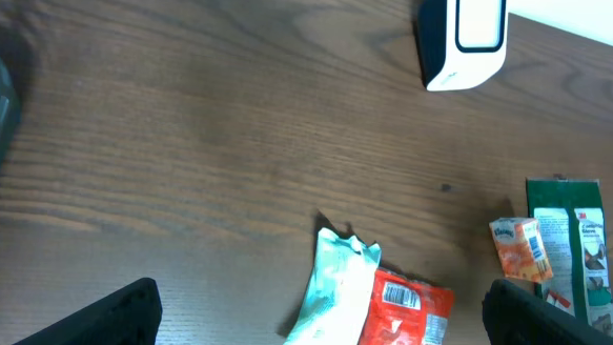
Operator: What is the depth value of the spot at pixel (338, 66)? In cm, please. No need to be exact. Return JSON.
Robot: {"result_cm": 41}
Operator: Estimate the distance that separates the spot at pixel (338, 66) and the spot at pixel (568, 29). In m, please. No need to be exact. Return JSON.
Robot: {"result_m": 0.42}
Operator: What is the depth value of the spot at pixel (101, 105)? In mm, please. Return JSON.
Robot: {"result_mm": 332}
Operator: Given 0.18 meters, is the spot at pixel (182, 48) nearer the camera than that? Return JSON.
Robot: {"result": false}
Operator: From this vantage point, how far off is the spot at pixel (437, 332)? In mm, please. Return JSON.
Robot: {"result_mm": 363}
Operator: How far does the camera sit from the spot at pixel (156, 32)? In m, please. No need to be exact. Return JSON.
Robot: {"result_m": 0.36}
